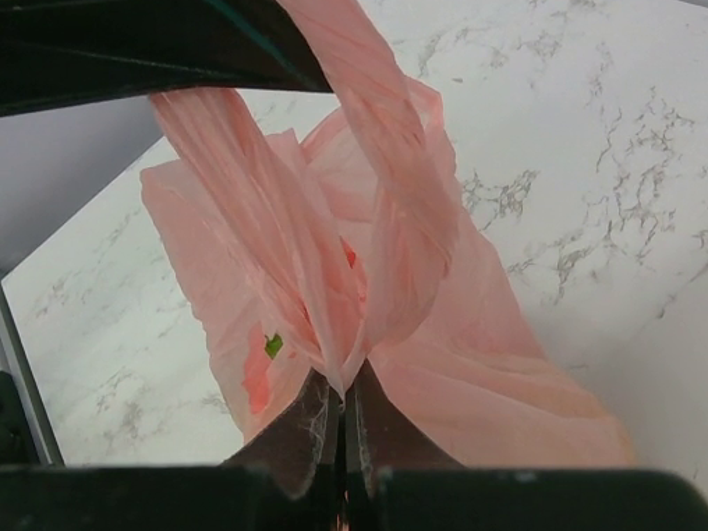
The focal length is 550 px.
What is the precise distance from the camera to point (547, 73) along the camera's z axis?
521mm

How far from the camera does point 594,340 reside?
374 mm

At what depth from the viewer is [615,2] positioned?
1.759 ft

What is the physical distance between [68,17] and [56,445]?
0.525 meters

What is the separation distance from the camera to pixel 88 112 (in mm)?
702

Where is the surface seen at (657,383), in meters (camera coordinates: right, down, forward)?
(0.194, 0.076, 0.345)

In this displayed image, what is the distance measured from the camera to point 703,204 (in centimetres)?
39.7

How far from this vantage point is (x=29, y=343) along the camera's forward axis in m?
0.598

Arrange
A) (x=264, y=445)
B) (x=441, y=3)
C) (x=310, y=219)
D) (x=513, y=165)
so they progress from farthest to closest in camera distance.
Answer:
(x=441, y=3)
(x=513, y=165)
(x=310, y=219)
(x=264, y=445)

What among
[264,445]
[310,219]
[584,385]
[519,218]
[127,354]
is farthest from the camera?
[127,354]

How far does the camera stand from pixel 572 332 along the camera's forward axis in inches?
15.06

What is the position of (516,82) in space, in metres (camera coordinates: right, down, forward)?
(0.155, -0.174, 0.529)

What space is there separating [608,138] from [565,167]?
0.043m

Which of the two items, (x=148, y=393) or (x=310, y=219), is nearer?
(x=310, y=219)

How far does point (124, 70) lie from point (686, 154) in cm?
44.1

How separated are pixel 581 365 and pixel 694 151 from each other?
0.645 feet

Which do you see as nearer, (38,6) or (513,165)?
(38,6)

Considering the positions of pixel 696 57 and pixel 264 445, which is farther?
pixel 696 57

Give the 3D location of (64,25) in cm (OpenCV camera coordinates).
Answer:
(-4.9, -4.0, 9.2)

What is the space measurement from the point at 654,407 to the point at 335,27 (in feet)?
1.099

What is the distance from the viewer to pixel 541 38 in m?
0.548

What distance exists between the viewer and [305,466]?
7.5cm

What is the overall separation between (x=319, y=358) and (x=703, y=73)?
0.483 meters
